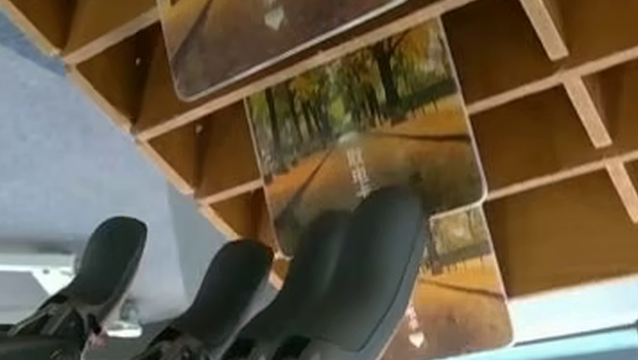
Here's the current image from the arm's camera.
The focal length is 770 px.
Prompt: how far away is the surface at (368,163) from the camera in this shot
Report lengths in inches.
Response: Roughly 7.1 in from the viewpoint.

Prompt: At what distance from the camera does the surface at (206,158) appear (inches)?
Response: 7.9 in.

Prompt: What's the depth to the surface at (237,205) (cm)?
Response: The depth is 20.4 cm.

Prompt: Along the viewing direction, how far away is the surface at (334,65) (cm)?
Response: Approximately 18.6 cm.

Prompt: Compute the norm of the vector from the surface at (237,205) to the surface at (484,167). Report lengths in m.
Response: Somewhere around 0.063 m.

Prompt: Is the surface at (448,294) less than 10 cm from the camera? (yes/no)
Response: no

